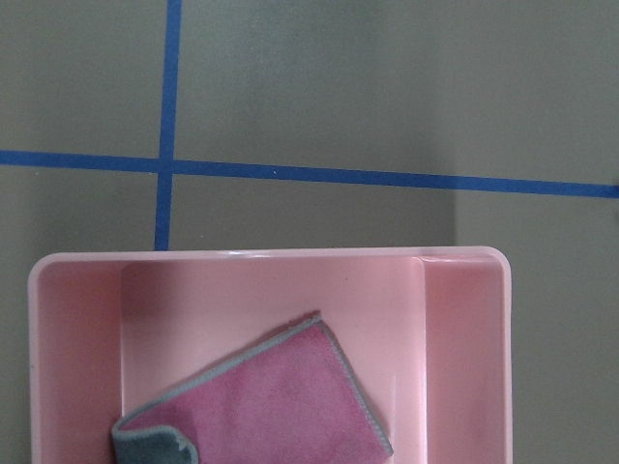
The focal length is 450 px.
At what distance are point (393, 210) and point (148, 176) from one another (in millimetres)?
180

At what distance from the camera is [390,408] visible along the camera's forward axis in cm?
33.4

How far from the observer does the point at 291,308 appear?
0.33m

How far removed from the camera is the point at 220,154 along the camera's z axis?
325 mm

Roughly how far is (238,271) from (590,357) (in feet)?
0.93

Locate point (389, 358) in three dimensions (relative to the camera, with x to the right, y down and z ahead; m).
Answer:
(0.059, 0.095, 0.334)

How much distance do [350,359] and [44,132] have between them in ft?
0.89

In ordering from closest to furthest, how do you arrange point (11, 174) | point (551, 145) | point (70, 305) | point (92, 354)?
point (70, 305), point (92, 354), point (11, 174), point (551, 145)

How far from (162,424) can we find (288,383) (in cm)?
9.1

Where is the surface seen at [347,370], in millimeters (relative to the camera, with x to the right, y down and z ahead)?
(27, 103, 328)

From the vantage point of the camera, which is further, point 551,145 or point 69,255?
point 551,145

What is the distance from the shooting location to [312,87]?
330 mm

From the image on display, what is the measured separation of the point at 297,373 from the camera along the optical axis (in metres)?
0.32

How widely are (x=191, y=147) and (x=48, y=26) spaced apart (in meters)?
0.13

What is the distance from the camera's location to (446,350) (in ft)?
1.01

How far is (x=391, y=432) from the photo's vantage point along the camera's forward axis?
0.33m

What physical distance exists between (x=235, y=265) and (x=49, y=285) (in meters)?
0.12

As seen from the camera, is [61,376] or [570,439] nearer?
[61,376]

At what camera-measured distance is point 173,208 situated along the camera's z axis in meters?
0.32

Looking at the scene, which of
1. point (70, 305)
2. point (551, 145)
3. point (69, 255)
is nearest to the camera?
point (69, 255)

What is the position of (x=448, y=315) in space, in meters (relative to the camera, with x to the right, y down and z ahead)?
(0.093, 0.058, 0.303)

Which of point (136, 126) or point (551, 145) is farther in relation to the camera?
point (551, 145)

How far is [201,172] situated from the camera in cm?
32.4
